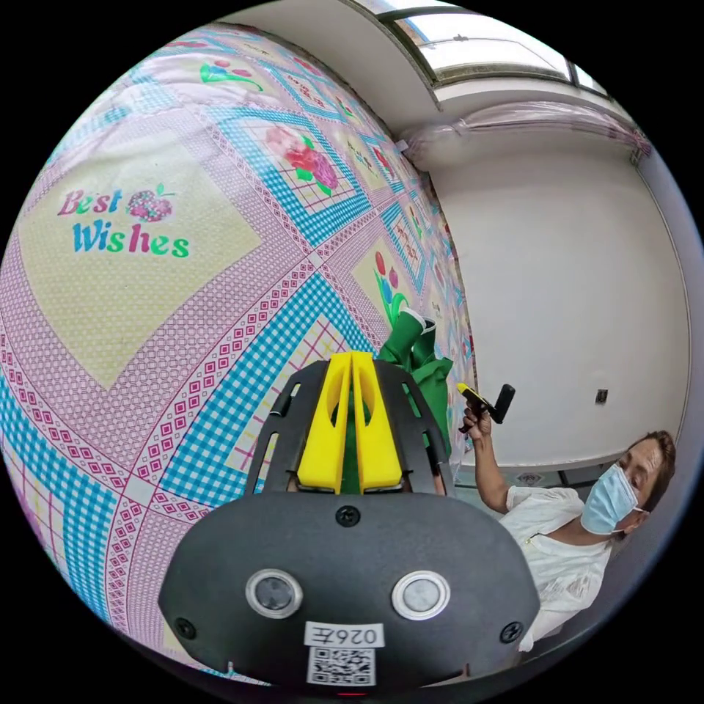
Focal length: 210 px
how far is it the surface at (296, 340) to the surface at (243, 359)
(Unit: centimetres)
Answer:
6.0 cm.
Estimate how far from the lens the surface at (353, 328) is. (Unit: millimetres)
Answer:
278 mm.
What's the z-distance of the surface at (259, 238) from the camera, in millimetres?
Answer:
167 mm.
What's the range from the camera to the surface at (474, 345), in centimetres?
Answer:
130.7 cm.
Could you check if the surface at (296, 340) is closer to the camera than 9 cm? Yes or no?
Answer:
No.
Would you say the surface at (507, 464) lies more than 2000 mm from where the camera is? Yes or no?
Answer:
No.
